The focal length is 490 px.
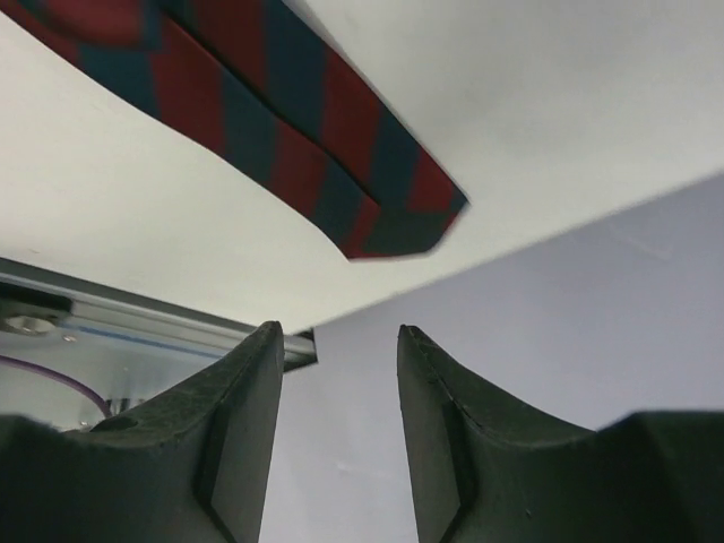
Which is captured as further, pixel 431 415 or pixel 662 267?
pixel 662 267

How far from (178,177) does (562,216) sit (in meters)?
0.19

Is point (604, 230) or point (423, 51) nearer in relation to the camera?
point (423, 51)

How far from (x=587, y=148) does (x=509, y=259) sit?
0.436ft

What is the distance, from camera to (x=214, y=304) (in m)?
0.33

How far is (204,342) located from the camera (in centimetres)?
40.4

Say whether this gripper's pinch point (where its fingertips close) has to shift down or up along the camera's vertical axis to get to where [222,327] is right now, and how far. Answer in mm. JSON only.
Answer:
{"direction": "down", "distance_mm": 25}

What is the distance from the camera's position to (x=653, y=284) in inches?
10.58

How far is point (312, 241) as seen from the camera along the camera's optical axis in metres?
0.26

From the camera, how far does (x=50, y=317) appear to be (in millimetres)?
334

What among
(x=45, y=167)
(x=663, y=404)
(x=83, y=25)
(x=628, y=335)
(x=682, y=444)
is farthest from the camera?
(x=628, y=335)

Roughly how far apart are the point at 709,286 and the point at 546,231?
0.08 metres

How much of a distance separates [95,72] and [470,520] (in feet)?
0.53

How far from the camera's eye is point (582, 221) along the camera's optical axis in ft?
0.84

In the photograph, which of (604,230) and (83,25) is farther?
(604,230)

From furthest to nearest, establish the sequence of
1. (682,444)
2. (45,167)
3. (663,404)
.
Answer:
(663,404) > (45,167) > (682,444)

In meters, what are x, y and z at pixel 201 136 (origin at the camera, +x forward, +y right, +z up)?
(0.180, -0.059, 0.050)

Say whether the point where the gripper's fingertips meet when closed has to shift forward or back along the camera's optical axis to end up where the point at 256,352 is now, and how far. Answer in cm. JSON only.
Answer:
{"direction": "back", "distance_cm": 3.6}

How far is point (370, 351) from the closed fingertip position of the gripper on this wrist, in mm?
255

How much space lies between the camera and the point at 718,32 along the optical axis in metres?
0.15

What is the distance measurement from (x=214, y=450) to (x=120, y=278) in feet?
0.83

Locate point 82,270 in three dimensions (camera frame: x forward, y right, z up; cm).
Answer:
(27.9, -16.3, 0.0)

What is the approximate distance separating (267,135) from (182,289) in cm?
16.1

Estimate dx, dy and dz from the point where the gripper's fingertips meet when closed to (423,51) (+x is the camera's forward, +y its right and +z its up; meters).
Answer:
(0.005, 0.027, 0.087)

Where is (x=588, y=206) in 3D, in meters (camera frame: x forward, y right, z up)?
(0.243, 0.111, 0.032)

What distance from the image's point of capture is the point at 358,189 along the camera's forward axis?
0.709 feet

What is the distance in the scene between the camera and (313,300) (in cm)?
33.4
